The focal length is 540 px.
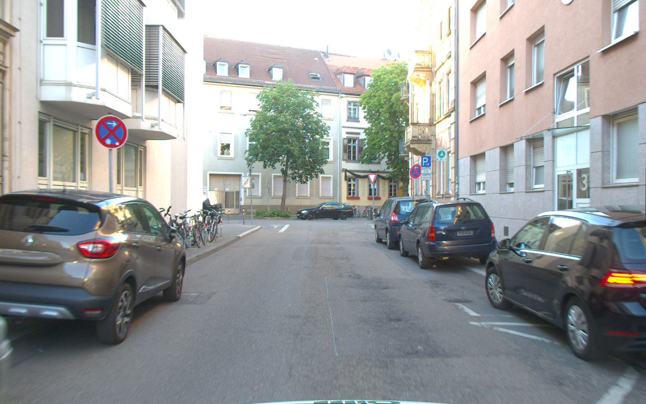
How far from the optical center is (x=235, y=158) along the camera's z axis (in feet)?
169

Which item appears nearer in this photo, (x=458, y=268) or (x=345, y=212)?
(x=458, y=268)

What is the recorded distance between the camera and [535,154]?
15447 mm

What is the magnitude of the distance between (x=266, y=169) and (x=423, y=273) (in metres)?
42.2

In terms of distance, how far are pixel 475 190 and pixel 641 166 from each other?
1124 cm

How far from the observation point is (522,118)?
1575cm

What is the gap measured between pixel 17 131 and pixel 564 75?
1248 centimetres

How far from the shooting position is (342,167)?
56.1 metres

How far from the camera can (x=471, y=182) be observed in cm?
2126

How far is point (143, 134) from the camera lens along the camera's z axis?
17.1 meters

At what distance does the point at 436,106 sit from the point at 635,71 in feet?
57.0

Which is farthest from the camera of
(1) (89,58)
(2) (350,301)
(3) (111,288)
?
(1) (89,58)

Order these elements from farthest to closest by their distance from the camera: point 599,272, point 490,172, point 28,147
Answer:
point 490,172 → point 28,147 → point 599,272

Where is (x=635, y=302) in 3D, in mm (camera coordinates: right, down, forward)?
(2722, 873, 4813)

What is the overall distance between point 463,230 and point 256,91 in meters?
43.0

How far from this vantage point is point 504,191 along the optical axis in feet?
57.0

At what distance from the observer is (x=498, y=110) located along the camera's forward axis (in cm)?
1791

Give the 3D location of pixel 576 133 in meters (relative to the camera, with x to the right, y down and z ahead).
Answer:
(5.79, -1.46, 12.68)

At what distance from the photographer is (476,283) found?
10.5 m

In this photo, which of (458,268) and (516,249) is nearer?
(516,249)

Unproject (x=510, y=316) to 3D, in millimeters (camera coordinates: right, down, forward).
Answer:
(2419, 1492, 7215)

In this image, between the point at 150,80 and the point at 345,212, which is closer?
the point at 150,80

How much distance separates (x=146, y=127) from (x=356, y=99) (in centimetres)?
4226
